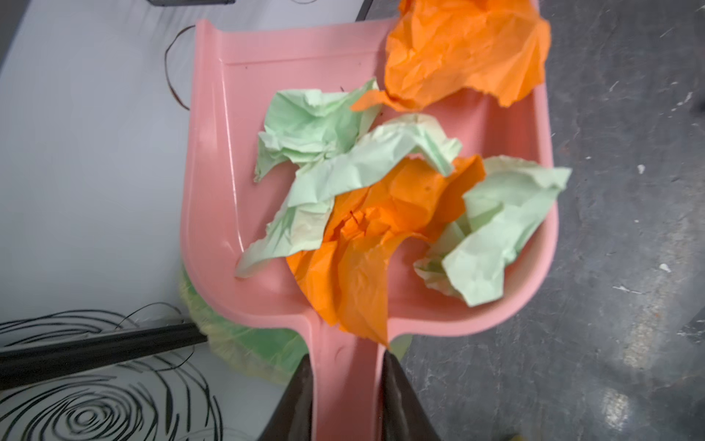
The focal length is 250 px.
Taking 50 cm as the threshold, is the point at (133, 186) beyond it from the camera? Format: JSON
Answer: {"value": false}
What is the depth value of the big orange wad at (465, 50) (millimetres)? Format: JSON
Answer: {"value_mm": 97}
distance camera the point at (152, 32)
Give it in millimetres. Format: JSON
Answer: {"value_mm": 319}
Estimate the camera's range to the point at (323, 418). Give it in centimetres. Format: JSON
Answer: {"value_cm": 8.0}
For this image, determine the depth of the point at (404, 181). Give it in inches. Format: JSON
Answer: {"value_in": 3.8}
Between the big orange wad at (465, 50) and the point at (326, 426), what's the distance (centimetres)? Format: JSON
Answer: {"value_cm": 13.7}
